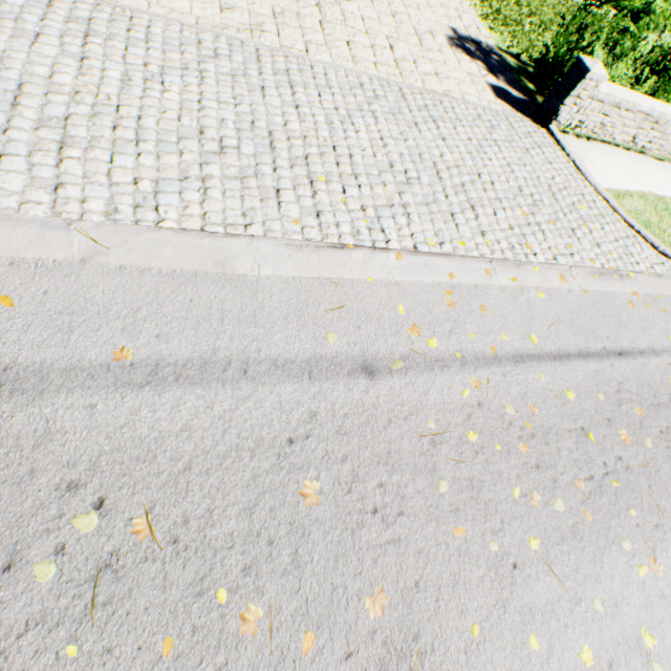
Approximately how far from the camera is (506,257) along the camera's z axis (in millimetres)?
4066

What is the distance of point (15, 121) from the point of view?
271cm

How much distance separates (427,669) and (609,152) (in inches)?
334

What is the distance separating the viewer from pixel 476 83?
608cm

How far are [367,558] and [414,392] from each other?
1.26 m

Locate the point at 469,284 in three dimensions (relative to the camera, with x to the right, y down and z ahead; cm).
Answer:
(145, -55, 365)

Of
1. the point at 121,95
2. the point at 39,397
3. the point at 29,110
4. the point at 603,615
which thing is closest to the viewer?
the point at 39,397

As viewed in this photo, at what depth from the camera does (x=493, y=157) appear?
4969 millimetres

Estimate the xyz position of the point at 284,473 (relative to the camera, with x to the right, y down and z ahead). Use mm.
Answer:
(-344, 932, 2268)

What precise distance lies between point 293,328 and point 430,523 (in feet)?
5.86

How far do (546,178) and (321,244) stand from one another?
4.26 m

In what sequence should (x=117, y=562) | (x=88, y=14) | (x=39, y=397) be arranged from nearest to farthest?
(x=117, y=562)
(x=39, y=397)
(x=88, y=14)

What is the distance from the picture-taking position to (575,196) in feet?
17.3

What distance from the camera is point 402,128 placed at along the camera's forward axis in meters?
4.54

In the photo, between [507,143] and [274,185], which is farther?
[507,143]

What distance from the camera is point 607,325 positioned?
412 centimetres

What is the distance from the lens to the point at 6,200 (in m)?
2.45

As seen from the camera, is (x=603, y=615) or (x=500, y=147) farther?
(x=500, y=147)

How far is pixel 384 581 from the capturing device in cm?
218

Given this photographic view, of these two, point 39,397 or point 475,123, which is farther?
point 475,123

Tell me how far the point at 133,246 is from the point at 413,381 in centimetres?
251

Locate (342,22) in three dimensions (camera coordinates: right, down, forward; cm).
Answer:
(11, -506, 543)

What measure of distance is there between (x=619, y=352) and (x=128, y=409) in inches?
198
